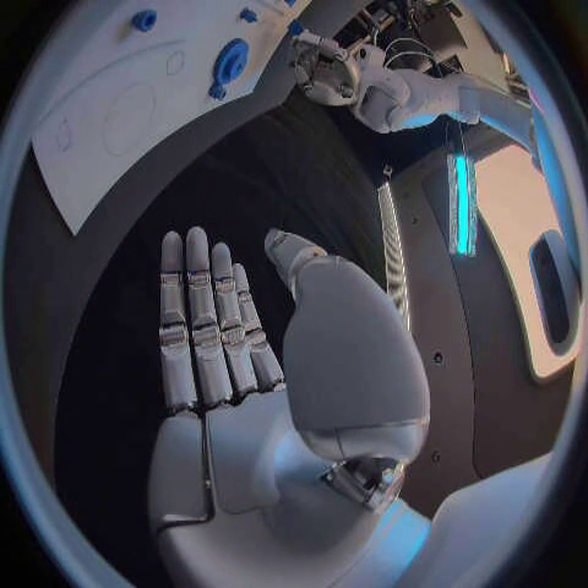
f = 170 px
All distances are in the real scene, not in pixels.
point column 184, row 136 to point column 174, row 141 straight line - 2.3 cm
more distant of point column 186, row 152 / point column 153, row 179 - Point column 186, row 152
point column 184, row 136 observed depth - 18.2 cm
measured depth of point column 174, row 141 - 16.8 cm
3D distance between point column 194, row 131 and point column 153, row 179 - 9.3 cm
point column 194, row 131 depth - 19.7 cm
